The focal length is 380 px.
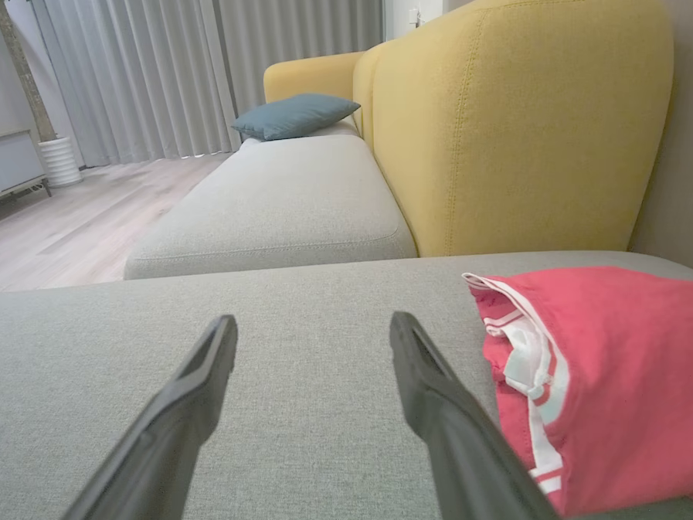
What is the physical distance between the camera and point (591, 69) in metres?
0.517

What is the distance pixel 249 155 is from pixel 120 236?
0.931m

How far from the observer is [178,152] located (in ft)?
12.292

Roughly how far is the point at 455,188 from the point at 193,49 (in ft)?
11.890

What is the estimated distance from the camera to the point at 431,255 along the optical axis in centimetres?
67.9

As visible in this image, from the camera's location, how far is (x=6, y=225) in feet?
6.993

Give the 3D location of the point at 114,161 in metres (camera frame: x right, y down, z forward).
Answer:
(-2.372, -1.013, 3.758)

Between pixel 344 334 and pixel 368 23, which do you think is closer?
pixel 344 334

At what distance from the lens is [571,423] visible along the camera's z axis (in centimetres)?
17.5

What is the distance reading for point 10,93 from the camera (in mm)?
2790

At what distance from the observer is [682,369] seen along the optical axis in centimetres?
20.4

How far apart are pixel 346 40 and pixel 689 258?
11.437 feet

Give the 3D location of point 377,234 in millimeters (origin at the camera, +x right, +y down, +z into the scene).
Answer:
(53, -44, 694)

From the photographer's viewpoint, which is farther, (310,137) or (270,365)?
(310,137)

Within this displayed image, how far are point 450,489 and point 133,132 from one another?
4.356 m

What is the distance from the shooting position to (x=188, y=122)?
3629 millimetres

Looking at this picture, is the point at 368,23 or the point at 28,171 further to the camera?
the point at 368,23

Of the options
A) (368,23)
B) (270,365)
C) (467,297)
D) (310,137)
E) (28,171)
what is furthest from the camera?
(368,23)

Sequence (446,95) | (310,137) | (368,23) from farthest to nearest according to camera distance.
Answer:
(368,23) → (310,137) → (446,95)

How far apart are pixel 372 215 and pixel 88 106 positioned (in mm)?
4018

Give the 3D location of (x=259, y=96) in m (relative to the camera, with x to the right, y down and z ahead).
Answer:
(-0.806, -1.509, 3.586)

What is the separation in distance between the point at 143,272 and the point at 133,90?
3642 mm

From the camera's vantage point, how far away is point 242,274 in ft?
1.646
